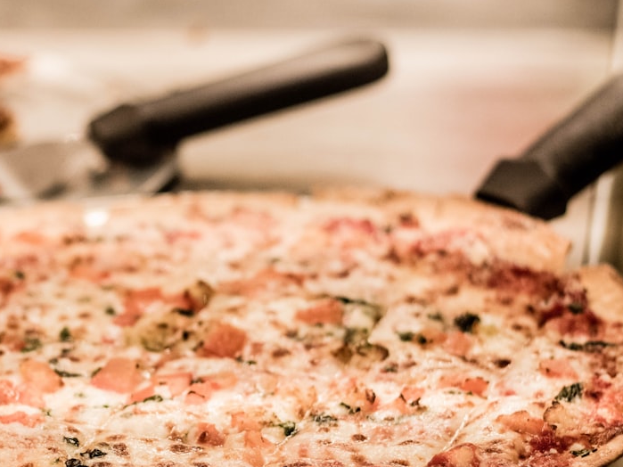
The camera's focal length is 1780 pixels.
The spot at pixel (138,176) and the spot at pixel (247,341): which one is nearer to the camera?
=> The spot at pixel (247,341)
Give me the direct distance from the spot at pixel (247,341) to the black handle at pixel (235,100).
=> Roughly 6.9 inches
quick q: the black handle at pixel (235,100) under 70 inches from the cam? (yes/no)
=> Yes
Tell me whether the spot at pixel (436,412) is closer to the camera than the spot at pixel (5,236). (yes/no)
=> Yes
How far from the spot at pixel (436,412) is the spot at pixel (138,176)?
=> Roughly 10.4 inches
